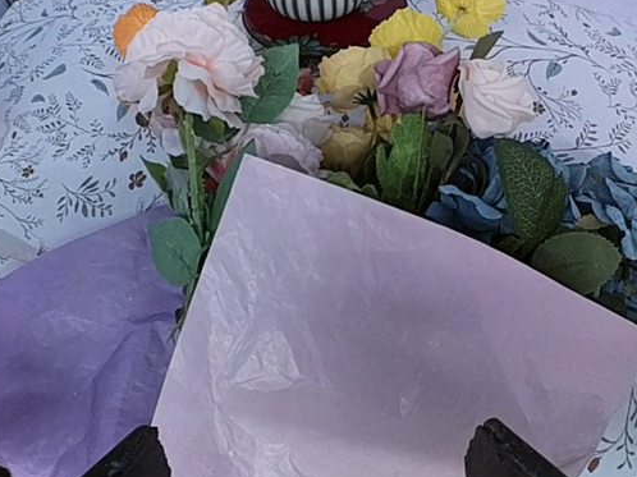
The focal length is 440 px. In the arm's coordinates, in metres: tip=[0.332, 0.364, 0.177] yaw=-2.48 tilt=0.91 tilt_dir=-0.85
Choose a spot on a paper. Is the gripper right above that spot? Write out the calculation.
Paper: at (356, 334)
Spot straight below the gripper: (331, 440)
Gap right in the image ≈ 0.011 m
Gap up in the image ≈ 0.041 m
Image right, in the arm's axes = (cos(yaw), sin(yaw)) = (cos(-2.48), sin(-2.48)) = (-0.789, -0.614)
Image up, in the arm's axes = (-sin(yaw), cos(yaw)) = (0.614, -0.789)
Move = gap right × image right + gap up × image up = 0.011 × (-0.789, -0.614) + 0.041 × (0.614, -0.789) = (0.016, -0.039) m
New position = tip + move = (0.332, 0.364) + (0.016, -0.039) = (0.348, 0.325) m
Distance to move = √(0.016² + (-0.039)²) = 0.042 m
Lined up (within 0.02 m)? 0.042 ≥ 0.02, so no
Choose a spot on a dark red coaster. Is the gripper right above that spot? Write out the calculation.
Dark red coaster: at (319, 40)
Spot straight below the gripper: (331, 440)
Gap right in the image ≈ -0.002 m
Gap up in the image ≈ 0.322 m
Image right, in the arm's axes = (cos(yaw), sin(yaw)) = (cos(-2.48), sin(-2.48)) = (-0.789, -0.614)
Image up, in the arm's axes = (-sin(yaw), cos(yaw)) = (0.614, -0.789)
Move = gap right × image right + gap up × image up = -0.002 × (-0.789, -0.614) + 0.322 × (0.614, -0.789) = (0.199, -0.253) m
New position = tip + move = (0.332, 0.364) + (0.199, -0.253) = (0.531, 0.111) m
Distance to move = √(0.199² + (-0.253)²) = 0.322 m
Lined up (within 0.02 m)? 0.322 ≥ 0.02, so no
